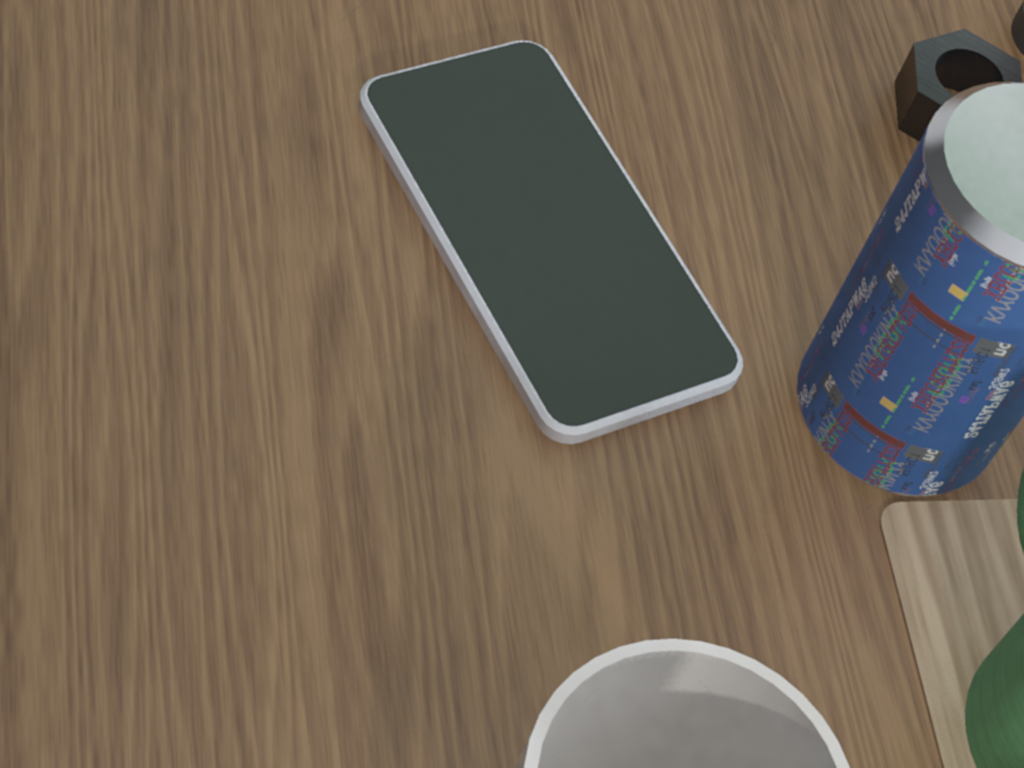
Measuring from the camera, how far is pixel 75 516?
573 mm

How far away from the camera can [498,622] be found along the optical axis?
579mm

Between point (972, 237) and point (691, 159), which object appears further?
point (691, 159)

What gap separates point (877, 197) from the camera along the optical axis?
0.695 metres

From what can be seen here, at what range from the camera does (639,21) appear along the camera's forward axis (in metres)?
0.719

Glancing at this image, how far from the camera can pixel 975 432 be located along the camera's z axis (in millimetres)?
596

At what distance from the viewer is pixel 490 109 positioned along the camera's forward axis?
26.49 inches

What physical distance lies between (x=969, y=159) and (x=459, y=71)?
19.9cm

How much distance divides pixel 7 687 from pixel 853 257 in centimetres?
30.6

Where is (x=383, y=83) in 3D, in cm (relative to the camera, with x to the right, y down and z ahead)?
(-4.2, -9.8, 67.0)

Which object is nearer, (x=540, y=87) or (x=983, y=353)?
(x=983, y=353)

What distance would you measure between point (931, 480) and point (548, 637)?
0.128 m

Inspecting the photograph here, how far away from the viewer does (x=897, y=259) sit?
1.847ft

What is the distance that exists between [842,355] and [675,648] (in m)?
0.142

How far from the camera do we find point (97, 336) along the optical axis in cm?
60.7

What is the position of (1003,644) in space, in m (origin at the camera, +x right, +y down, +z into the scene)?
(0.137, 0.073, 0.575)

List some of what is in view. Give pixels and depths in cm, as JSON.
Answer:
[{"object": "can", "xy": [931, 312], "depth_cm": 55.9}]
